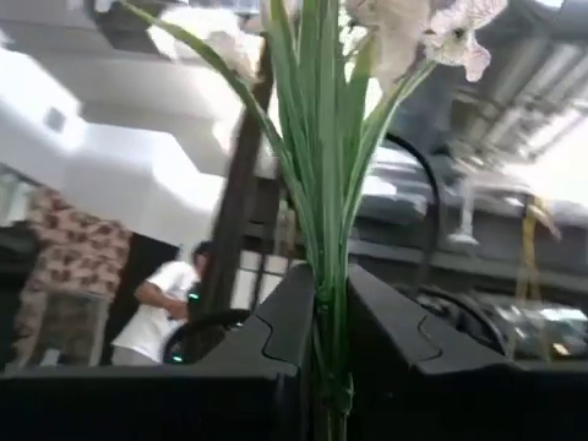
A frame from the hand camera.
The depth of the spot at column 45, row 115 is 3.5 m.
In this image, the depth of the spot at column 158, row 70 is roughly 3.3 m.
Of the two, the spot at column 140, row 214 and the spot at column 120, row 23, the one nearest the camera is the spot at column 120, row 23.
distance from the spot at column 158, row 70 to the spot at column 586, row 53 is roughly 3.0 m
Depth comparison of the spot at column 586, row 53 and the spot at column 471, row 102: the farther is the spot at column 471, row 102.
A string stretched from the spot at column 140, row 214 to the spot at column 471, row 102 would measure 2.9 m.
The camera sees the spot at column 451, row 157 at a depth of 3.3 m.
